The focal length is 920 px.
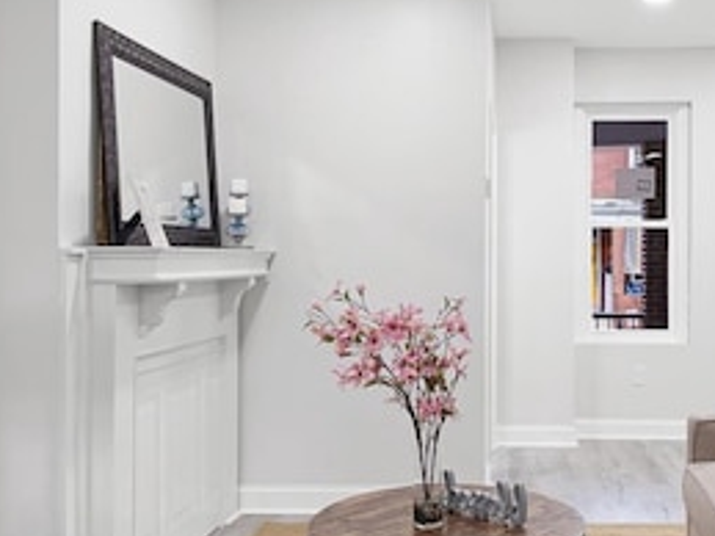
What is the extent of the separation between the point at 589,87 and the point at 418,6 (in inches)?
83.8

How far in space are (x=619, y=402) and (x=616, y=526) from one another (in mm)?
2055

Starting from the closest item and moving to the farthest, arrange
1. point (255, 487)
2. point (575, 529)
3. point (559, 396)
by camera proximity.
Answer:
point (575, 529), point (255, 487), point (559, 396)

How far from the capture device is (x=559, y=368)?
5632 millimetres

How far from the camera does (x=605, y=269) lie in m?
6.07

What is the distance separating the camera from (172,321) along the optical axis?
12.1 ft

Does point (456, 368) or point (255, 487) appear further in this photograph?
point (255, 487)

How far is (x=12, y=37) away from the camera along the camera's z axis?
120 inches

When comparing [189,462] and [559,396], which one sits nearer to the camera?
[189,462]

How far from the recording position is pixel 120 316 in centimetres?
322

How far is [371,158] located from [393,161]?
103 millimetres

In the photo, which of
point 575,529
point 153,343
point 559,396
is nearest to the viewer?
point 575,529

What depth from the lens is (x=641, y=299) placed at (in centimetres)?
602

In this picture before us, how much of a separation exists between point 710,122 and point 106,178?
4.07 meters

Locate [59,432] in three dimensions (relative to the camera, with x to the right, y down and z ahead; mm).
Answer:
(-901, 506, 3021)

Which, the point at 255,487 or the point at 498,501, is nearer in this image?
the point at 498,501

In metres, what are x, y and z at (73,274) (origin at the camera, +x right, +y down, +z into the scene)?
(-0.89, 0.02, 3.10)

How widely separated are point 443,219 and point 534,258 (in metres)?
1.65

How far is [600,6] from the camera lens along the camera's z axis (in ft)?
16.0

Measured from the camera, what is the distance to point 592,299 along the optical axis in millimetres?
6093

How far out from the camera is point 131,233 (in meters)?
3.39

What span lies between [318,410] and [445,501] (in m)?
1.81

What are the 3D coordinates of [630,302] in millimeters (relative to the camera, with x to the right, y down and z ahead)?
(1868, 235, 6039)
